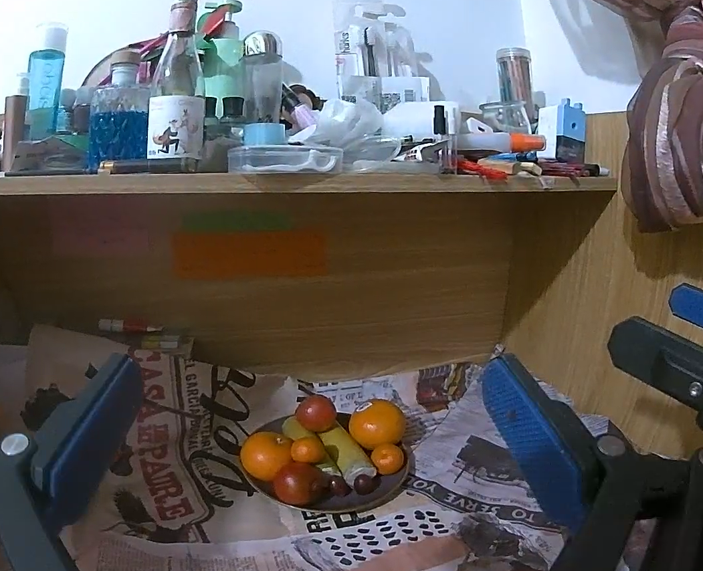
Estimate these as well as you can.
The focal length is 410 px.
### distance from camera to pixel (592, 340), in metres? Round it. Number only.
0.48

### Less than 0.3 m from the camera: is that where pixel (560, 154) is?
no

### Does the camera see pixel (329, 376) from a shorter distance than pixel (136, 146)?
no

### Is pixel (433, 394) further back in the scene than pixel (89, 472)?
yes

### Using depth, how far is pixel (89, 472) from pixel (136, 146), in metres? Round it. Number only.
0.31

